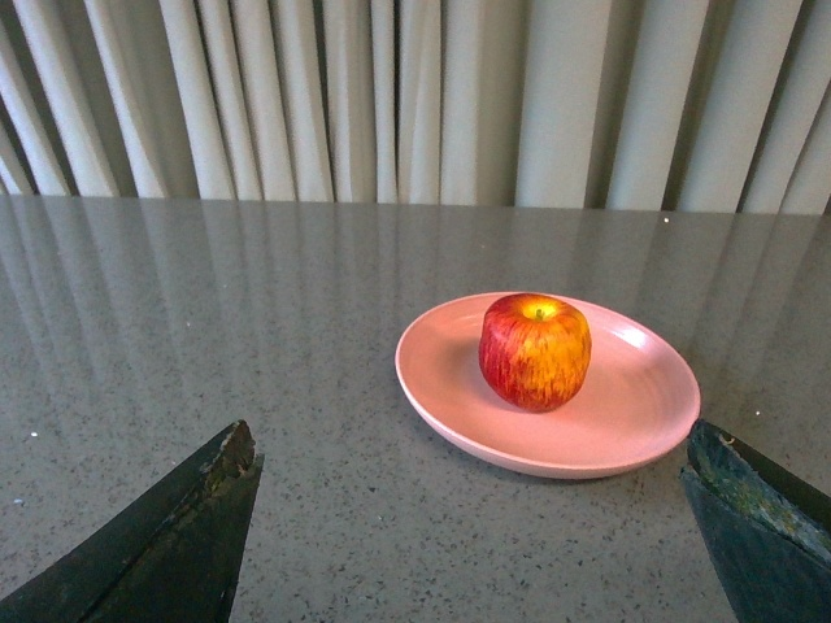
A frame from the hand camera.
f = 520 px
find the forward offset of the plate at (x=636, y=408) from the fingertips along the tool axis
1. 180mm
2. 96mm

1. 180mm

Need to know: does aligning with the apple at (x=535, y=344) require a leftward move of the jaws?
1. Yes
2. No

2. No

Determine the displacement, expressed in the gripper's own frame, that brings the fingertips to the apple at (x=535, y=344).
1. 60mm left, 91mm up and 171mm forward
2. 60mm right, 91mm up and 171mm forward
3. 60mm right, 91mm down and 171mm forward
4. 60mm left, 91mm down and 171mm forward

3. 60mm right, 91mm down and 171mm forward

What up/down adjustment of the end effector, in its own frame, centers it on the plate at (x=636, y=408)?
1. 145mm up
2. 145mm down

2. 145mm down

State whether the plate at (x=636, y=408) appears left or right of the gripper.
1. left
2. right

2. right

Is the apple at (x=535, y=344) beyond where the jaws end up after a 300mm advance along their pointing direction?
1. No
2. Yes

1. No

